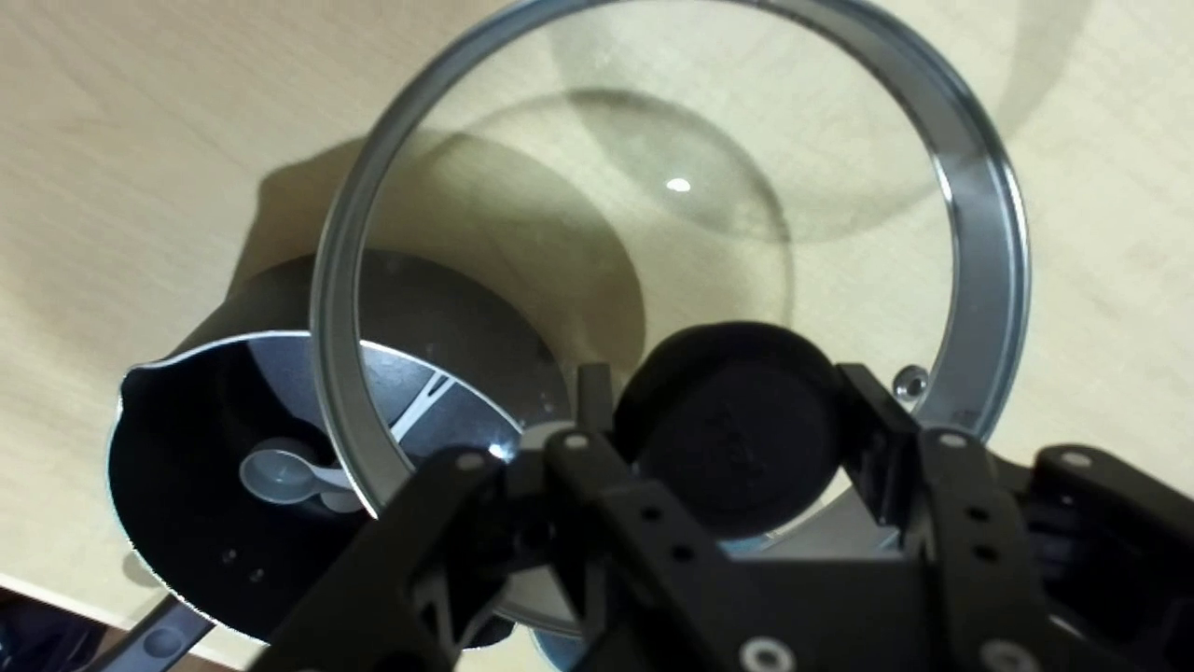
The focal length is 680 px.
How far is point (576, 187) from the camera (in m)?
0.330
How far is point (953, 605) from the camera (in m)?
0.077
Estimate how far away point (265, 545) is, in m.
0.390
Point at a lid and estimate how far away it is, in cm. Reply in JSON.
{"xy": [645, 157], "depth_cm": 32.3}
